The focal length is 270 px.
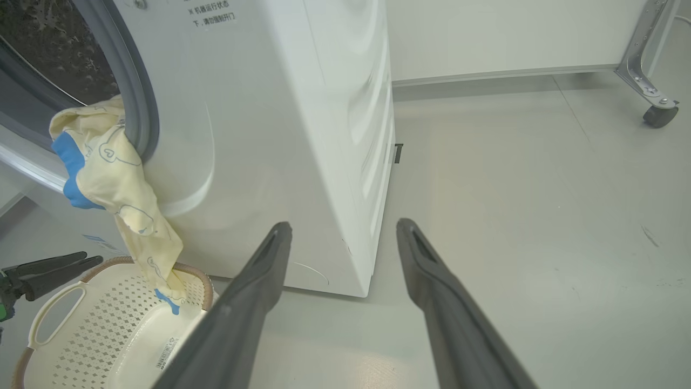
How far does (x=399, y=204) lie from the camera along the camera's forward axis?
0.574 meters

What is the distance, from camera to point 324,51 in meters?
0.217

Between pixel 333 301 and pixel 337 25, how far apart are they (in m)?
0.411

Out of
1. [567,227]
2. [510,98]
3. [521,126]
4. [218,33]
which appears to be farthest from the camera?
[510,98]

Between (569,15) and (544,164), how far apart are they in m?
0.350

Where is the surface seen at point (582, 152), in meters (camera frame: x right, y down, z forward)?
(0.528, -0.093, 0.572)

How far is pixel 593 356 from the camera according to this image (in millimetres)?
341

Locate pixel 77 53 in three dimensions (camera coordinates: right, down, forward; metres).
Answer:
(-0.463, -0.241, 0.417)

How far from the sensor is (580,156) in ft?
1.854

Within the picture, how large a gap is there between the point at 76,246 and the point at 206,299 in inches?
24.86

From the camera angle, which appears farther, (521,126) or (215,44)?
(521,126)

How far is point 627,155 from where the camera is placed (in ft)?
1.782

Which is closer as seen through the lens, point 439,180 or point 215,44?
point 215,44

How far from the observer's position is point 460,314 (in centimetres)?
6.4

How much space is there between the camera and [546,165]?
1.860 ft

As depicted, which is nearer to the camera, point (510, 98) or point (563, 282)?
point (563, 282)

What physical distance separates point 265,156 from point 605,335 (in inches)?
20.26

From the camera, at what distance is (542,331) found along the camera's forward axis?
1.219 feet

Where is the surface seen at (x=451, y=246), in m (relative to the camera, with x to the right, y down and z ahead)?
(0.195, 0.099, 0.488)

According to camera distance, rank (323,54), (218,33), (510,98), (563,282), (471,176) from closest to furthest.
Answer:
(218,33) < (323,54) < (563,282) < (471,176) < (510,98)

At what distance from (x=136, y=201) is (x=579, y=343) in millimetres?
602

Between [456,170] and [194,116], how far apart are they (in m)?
0.540

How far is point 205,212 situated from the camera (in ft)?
1.059
